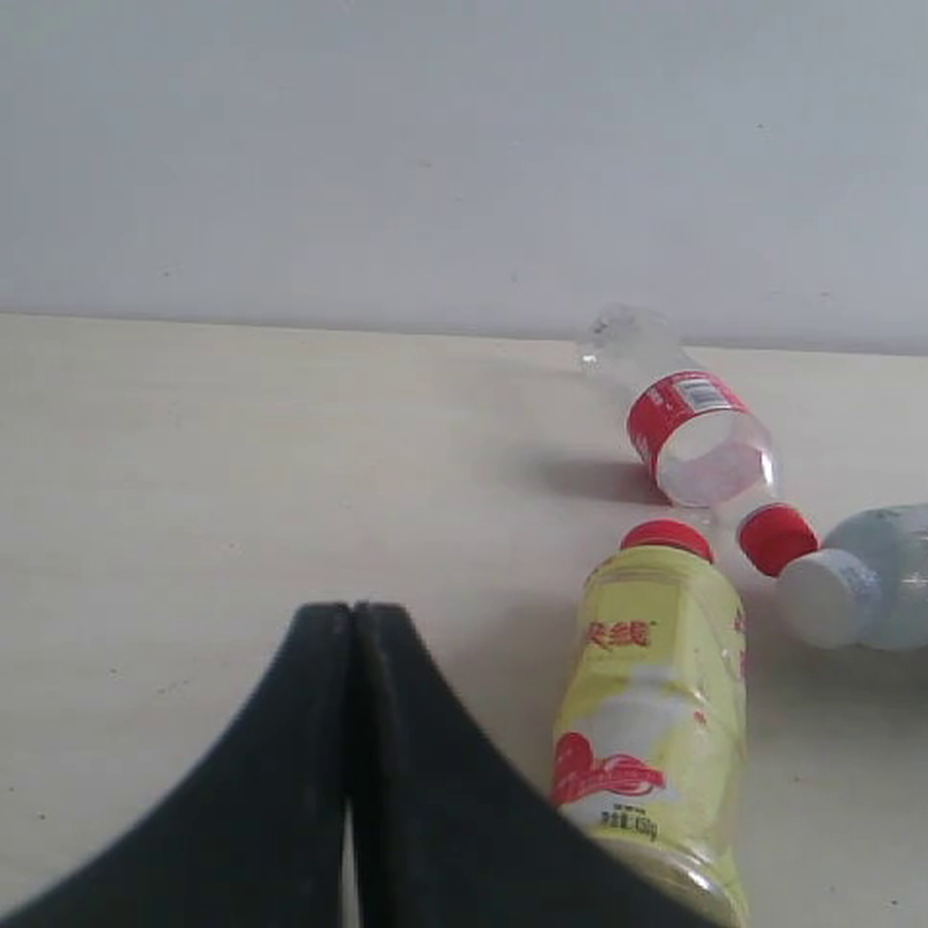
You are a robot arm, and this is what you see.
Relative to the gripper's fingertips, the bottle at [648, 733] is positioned 3.6 inches right, 5.0 inches down and 5.8 inches forward.
